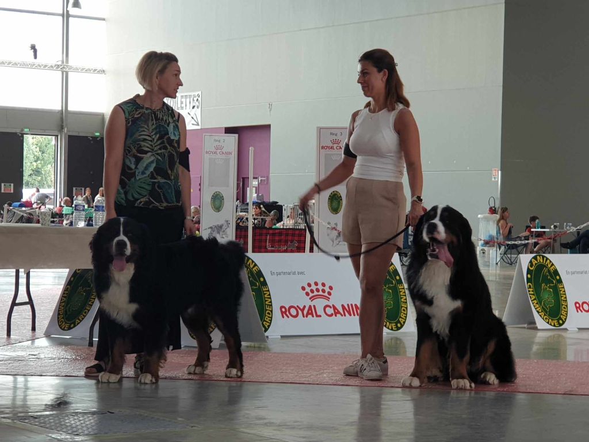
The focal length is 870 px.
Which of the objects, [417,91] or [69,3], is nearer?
[417,91]

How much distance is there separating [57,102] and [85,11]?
341 cm

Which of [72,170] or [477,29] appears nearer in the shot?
[477,29]

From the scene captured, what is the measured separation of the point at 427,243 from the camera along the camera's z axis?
14.6ft

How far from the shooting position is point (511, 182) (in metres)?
20.0

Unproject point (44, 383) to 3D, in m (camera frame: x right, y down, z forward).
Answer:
(-1.29, 0.84, 4.52)

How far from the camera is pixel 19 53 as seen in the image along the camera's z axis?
28.3m

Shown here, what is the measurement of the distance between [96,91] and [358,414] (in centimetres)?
2740

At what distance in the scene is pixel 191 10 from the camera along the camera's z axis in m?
26.4

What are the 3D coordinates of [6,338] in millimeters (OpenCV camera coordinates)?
(-2167, 879, 6566)

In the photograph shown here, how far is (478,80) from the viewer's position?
20.0 m

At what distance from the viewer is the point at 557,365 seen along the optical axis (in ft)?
18.8

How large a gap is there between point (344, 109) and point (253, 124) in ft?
10.9

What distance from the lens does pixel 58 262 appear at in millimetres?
6180

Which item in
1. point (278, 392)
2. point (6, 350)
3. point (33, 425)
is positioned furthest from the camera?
point (6, 350)

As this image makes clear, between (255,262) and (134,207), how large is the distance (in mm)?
2507

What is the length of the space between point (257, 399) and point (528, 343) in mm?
3484

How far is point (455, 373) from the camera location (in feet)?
15.1

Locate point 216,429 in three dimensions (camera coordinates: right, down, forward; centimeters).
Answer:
(-31, 82, 344)

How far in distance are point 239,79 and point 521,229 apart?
9.30m

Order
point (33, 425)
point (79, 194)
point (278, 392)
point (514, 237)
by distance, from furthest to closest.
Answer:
point (79, 194)
point (514, 237)
point (278, 392)
point (33, 425)

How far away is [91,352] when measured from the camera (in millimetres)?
5832

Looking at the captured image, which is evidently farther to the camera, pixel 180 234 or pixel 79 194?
pixel 79 194
